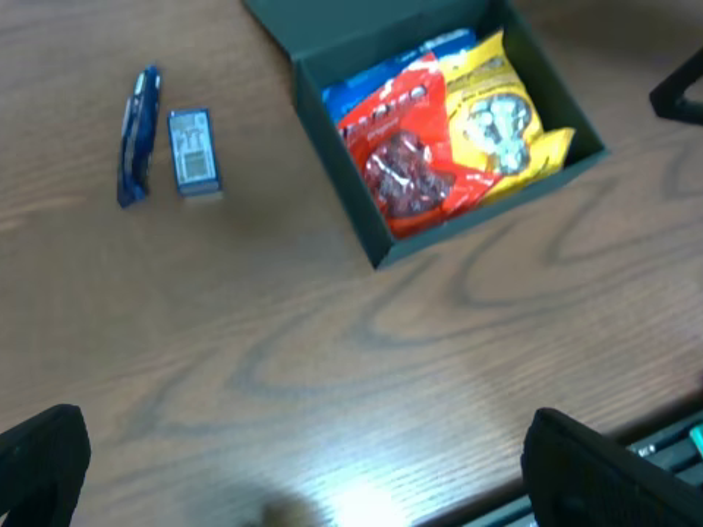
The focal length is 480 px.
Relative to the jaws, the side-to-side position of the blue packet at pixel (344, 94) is 4 cm to the right.
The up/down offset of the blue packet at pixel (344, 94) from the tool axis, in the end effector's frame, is 2 cm up.
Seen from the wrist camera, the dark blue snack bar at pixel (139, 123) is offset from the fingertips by 15 cm to the left.
